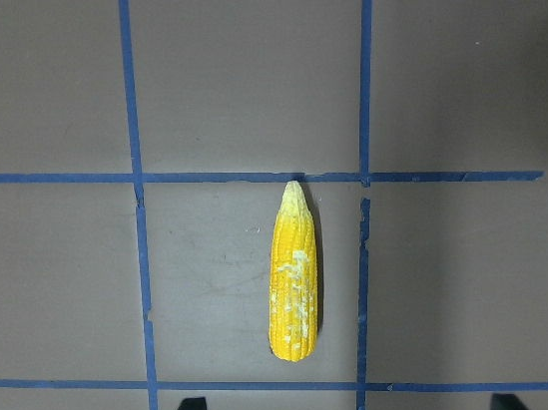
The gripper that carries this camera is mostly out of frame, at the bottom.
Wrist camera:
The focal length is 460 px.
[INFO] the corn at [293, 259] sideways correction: left: 1.1 in
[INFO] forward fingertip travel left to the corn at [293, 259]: 11.8 in
